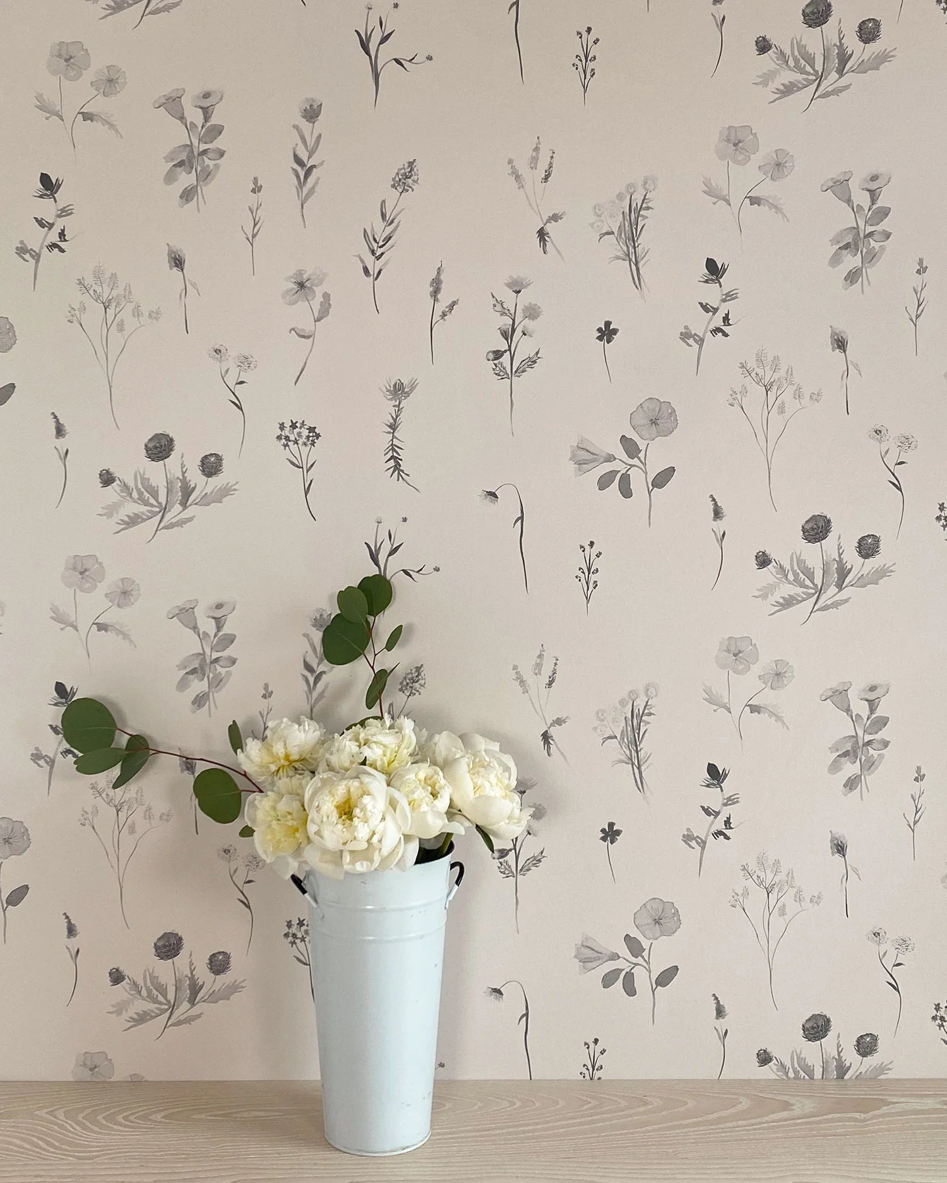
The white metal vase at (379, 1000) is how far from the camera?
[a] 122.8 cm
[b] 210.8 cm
a
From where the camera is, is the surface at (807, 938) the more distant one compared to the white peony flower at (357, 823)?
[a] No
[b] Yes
b
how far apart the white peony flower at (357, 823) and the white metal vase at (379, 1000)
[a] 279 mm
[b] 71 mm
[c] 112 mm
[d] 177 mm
d
